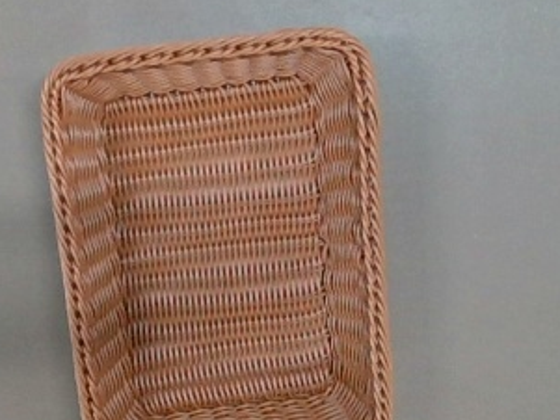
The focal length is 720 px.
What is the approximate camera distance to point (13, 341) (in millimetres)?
595

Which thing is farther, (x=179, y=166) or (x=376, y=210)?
(x=179, y=166)

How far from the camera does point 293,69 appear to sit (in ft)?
1.850

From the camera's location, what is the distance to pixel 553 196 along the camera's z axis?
2.007ft

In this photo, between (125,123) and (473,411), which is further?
(473,411)

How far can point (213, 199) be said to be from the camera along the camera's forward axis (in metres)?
0.589

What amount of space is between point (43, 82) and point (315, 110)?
220mm

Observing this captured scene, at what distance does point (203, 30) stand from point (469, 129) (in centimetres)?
22.7

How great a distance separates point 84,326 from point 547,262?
0.381m

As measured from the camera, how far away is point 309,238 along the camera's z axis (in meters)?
0.600

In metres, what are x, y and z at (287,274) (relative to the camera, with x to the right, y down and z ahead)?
(0.005, 0.054, 0.604)

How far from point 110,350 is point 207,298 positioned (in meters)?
0.091

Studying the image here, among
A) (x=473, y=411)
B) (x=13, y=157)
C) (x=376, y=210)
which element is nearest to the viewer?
(x=376, y=210)

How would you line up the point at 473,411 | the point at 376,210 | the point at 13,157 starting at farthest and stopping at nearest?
the point at 473,411, the point at 13,157, the point at 376,210

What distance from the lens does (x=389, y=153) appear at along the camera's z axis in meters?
0.597

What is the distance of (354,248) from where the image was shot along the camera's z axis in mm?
560

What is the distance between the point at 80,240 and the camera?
541mm

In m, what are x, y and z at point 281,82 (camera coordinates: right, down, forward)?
(0.000, -0.100, 0.577)

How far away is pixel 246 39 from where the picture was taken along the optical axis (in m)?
0.526

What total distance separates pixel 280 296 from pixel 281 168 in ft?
0.354

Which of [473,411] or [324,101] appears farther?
[473,411]

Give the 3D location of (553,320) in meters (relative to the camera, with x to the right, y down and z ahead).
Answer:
(0.227, 0.093, 0.628)

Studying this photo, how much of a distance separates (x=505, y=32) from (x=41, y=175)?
1.270 feet
